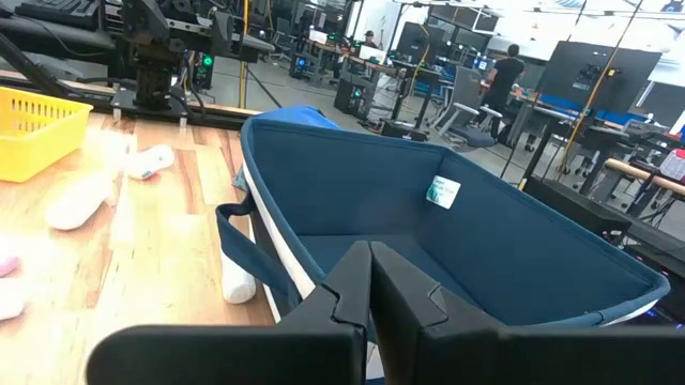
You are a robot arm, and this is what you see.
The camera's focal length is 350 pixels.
Compared with the white roll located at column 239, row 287, is the basket located at column 29, row 150 further right or left in the photo? Format: JSON

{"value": "left"}

Would moving the gripper ahead by 20 centimetres carry its fingertips past the white roll? Format: JSON

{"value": true}

Is advancing the gripper 62 centimetres enough to take its fingertips past the basket located at column 29, row 150? Format: JSON

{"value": true}

To land on the white roll, should the basket located at column 29, row 150 move up or down on screen? Format: JSON

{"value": "down"}

